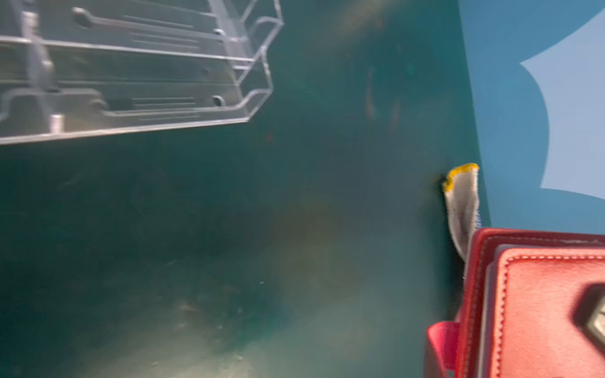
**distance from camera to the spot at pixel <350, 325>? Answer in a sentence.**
In this image, the depth of the spot at pixel <350, 325> is roughly 233 millimetres.

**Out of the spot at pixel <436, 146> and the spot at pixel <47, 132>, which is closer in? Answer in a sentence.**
Between the spot at pixel <436, 146> and the spot at pixel <47, 132>, the one more in the foreground is the spot at pixel <47, 132>.

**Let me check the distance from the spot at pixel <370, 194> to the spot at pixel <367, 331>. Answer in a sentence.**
Measured point to point, the spot at pixel <370, 194> and the spot at pixel <367, 331> are 113 millimetres apart.

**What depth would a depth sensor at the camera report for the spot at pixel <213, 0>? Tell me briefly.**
The spot at pixel <213, 0> sits 202 millimetres from the camera.

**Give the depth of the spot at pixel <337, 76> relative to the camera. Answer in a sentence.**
The distance between the lens and the spot at pixel <337, 76> is 271 millimetres.

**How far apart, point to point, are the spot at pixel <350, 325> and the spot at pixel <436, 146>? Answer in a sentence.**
From the spot at pixel <350, 325> to the spot at pixel <436, 146> it is 255 millimetres.

